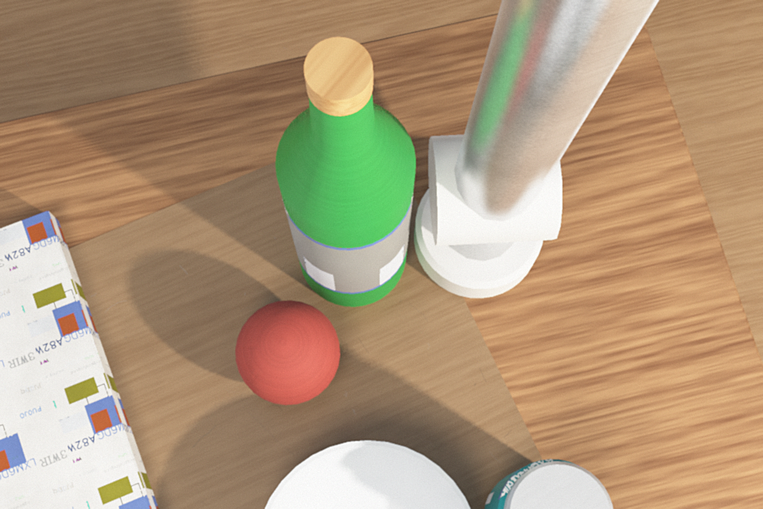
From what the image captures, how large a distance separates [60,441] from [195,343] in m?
0.109

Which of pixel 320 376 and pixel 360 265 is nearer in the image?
pixel 360 265

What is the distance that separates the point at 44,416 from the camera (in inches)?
26.93

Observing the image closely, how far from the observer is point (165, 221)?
0.746 meters

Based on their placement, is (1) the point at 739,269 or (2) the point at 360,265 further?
(1) the point at 739,269

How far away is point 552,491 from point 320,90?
279 millimetres

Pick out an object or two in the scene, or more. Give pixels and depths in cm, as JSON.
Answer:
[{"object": "ball", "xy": [288, 352], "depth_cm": 65.2}]

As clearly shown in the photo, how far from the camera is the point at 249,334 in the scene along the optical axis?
66.4 cm

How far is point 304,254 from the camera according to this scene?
645 mm

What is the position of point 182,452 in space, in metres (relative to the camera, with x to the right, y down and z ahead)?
(-0.135, 0.134, 0.703)

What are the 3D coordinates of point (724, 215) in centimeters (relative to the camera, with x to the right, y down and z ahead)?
(48.7, -5.5, 147.5)

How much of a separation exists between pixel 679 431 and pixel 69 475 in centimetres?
40.8

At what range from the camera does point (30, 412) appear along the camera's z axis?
68.5 centimetres

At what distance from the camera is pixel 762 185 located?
1.488 meters

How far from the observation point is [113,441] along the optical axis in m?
0.680

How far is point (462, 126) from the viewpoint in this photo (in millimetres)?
768

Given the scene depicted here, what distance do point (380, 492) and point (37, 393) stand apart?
0.776 ft

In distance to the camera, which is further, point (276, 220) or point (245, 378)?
point (276, 220)
